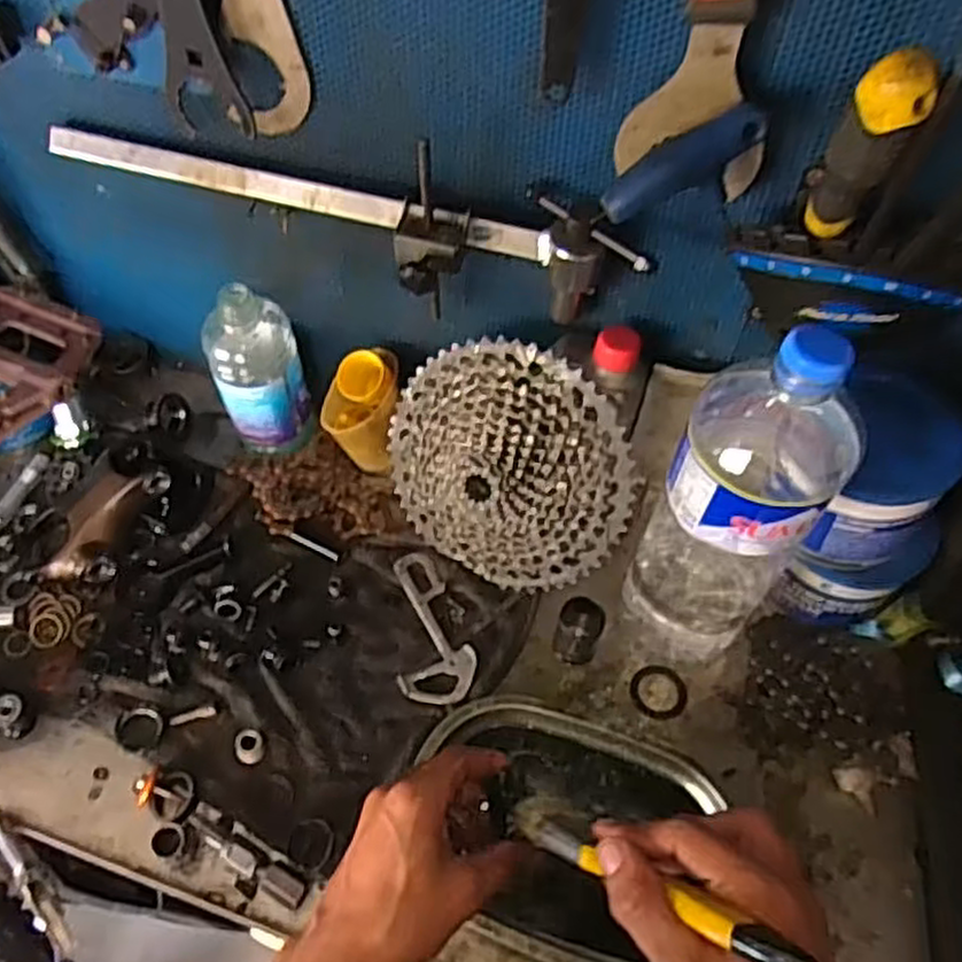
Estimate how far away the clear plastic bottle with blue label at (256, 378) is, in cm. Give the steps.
Edge pixels: (230, 282), (282, 452)
True span ≈ 15.1 cm
Span in pixels = √((282 − 230)² + (452 − 282)²) = 178 px
Focal length ≈ 820 px
Distance = focal length × true span / span in pixels = 820 × 15.1 / 178 = 69.6 cm
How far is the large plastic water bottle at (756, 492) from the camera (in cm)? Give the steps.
Edge pixels: (848, 338), (643, 622)
True span ≈ 22.2 cm
Span in pixels = √((848 − 643)² + (622 − 338)²) = 350 px
Distance = focal length × true span / span in pixels = 820 × 22.2 / 350 = 52.0 cm
